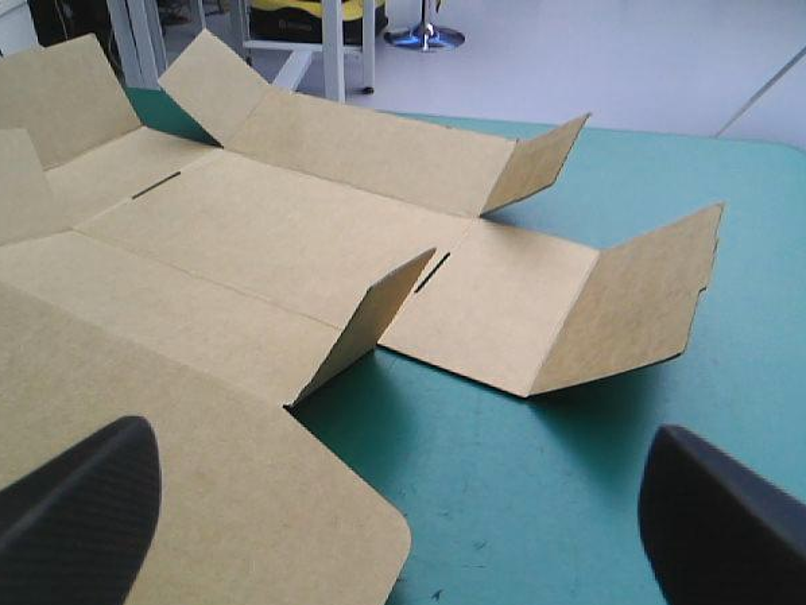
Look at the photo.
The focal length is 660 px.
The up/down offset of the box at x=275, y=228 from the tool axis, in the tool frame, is 6.9cm down.
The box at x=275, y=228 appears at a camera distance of 53.9cm.
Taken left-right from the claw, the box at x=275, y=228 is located 9.9cm to the left.
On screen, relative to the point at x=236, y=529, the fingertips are higher.
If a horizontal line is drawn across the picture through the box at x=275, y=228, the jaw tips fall below it.
